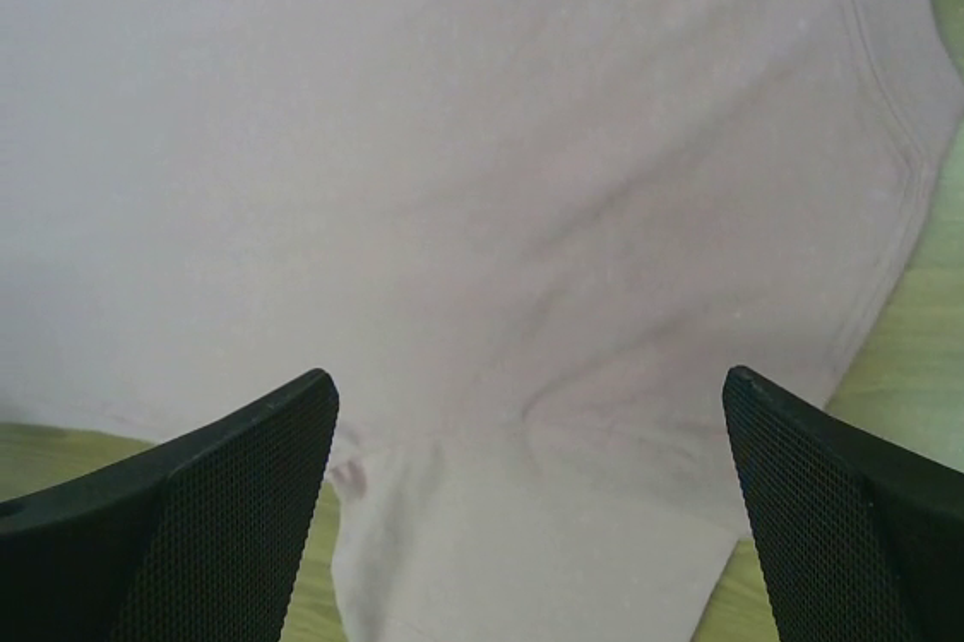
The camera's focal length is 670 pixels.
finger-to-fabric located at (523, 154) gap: 16.0cm
